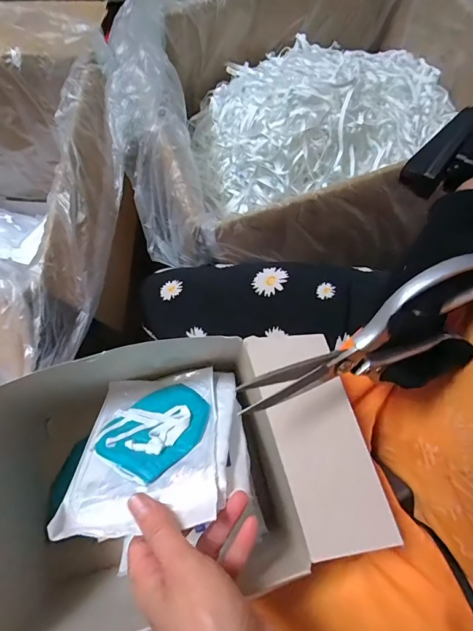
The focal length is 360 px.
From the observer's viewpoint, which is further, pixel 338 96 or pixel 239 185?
pixel 239 185

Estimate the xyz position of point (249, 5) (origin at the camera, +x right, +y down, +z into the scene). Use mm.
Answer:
(23, -533, 600)

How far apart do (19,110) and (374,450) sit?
76.7cm

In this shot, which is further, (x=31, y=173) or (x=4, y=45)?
(x=31, y=173)

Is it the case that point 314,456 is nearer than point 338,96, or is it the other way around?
point 314,456

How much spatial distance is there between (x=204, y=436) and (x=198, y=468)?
3.7 cm

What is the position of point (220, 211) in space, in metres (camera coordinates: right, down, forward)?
(-0.029, -0.183, 0.623)

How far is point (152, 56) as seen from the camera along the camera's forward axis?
19.45 inches

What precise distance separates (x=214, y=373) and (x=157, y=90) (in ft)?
1.339

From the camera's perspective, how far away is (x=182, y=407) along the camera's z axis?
14.43 inches

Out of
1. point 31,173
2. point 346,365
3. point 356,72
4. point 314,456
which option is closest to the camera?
point 346,365

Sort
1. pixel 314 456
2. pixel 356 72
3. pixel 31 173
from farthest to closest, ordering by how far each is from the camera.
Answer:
pixel 31 173
pixel 356 72
pixel 314 456

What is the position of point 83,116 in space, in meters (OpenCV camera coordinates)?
(-0.222, -0.289, 0.502)

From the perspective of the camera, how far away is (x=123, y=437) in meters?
0.338

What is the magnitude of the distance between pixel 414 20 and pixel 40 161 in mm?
749

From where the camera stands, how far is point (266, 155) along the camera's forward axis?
1.851ft

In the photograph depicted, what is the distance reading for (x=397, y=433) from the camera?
36.3cm

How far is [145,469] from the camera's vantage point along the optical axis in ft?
0.968

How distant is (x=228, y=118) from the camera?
24.54 inches

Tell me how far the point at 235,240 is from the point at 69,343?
0.257m

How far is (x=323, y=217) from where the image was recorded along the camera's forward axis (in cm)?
49.0

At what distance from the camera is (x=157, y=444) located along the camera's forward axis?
1.053 feet

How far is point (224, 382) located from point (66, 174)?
0.345m
